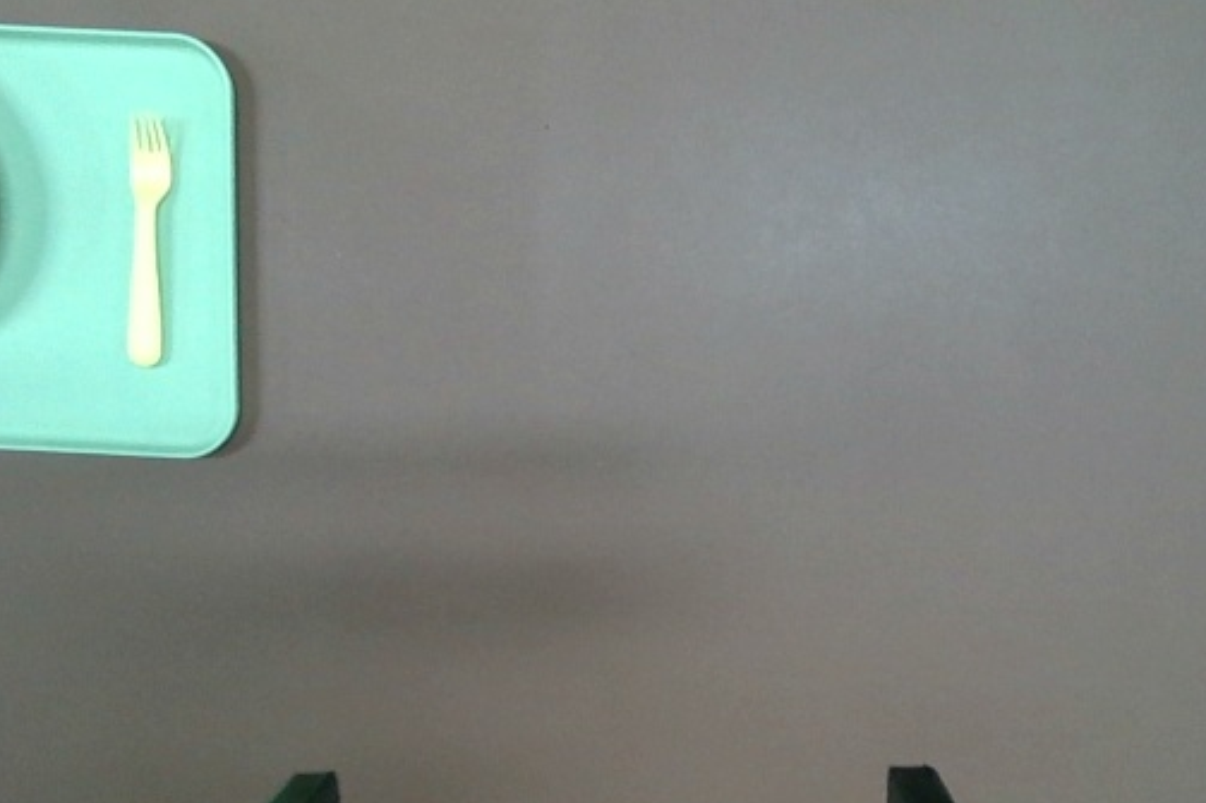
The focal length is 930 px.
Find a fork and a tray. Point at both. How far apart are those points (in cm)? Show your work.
Fork: pixel (147, 135), depth ~ 57.9 cm
Tray: pixel (25, 367), depth ~ 60.5 cm
Difference in the image plane ~ 17.3 cm
Depth difference = 60.5 - 57.9 = 2.6 cm
Total distance = sqrt(difference in the image plane**2 + depth difference**2) = sqrt(17.3**2 + 2.6**2) = 17.5 cm
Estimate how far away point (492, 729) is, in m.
0.64
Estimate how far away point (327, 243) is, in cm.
59.1
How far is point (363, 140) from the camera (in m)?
0.58
